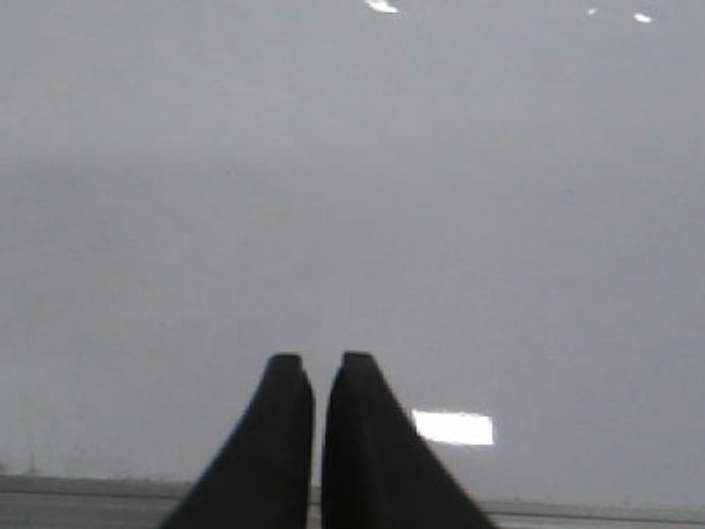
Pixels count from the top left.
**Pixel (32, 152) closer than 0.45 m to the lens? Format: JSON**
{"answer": true}

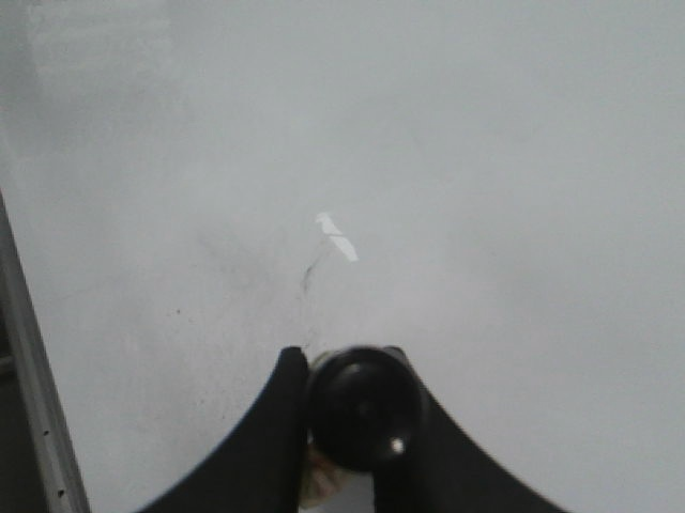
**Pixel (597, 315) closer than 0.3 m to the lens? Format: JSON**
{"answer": true}

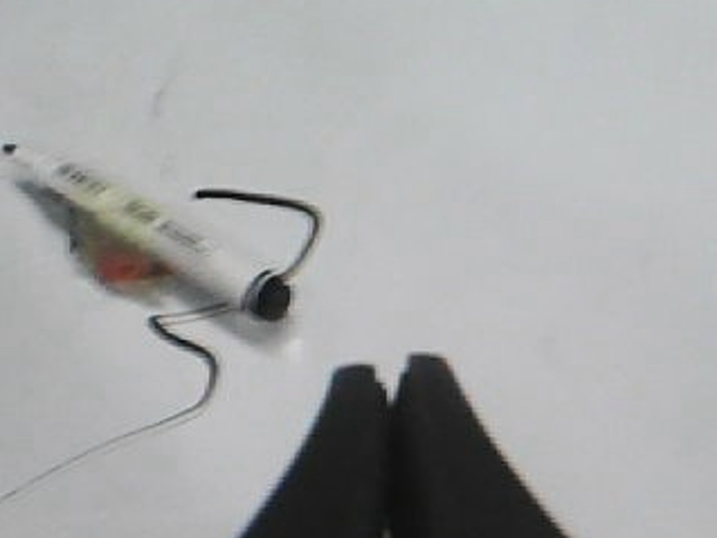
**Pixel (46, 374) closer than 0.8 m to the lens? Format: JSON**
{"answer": true}

